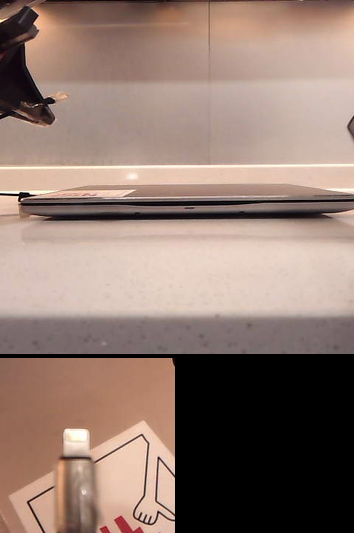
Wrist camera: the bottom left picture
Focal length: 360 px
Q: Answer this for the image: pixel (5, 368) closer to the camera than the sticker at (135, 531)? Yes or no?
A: No.
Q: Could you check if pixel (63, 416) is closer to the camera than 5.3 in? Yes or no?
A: No.
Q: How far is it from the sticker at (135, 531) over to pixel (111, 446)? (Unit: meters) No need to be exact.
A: Roughly 0.05 m.
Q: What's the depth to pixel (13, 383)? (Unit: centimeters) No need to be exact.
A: Roughly 24 cm.
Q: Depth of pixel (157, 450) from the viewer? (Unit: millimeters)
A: Roughly 209 mm.
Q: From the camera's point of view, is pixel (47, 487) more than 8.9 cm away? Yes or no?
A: Yes.
